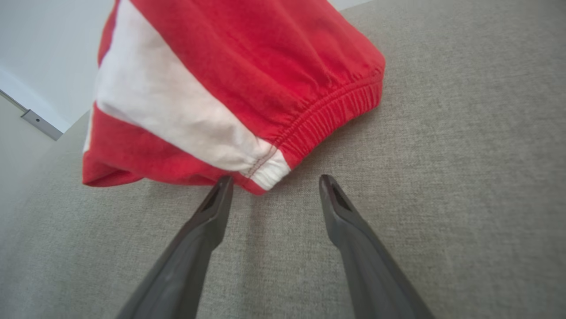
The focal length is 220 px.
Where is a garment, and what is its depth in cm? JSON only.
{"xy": [235, 79], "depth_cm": 8.7}
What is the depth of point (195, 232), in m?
0.075
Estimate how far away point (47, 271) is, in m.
0.171
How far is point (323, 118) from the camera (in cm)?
10.6
